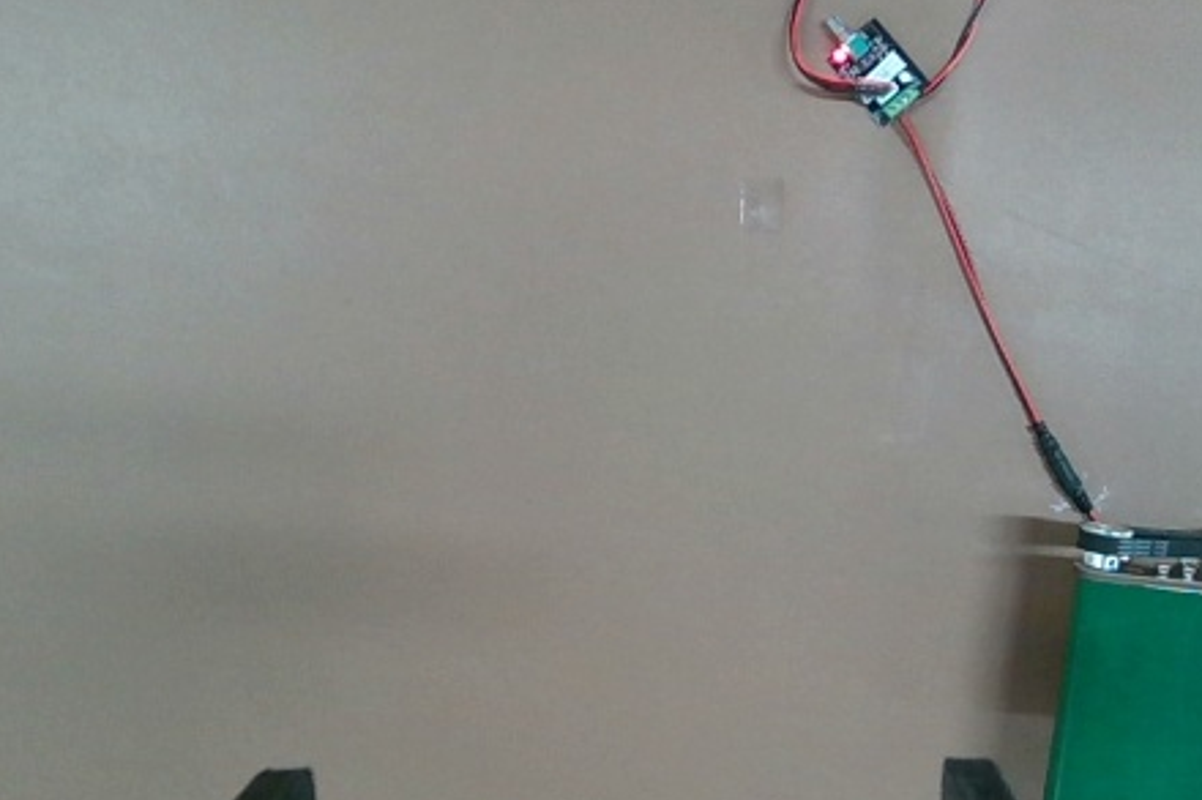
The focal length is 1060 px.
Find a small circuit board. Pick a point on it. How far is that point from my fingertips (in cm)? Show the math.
Where the fingertips would meet: at (636, 788), depth ≈ 16.4 cm
Small circuit board: at (867, 55), depth ≈ 58.0 cm
Forward = object depth - fingertip depth = 58.0 - 16.4 = 41.6 cm
Right of the fingertips ≈ 10.1 cm
Down from the fingertips ≈ -24.5 cm
Straight-line distance = √(forward² + right² + down²) = √(41.6² + 10.1² + (-24.5)²) = 49.3 cm
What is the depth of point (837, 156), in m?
0.592
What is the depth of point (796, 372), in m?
0.602
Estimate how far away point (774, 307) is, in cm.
59.8
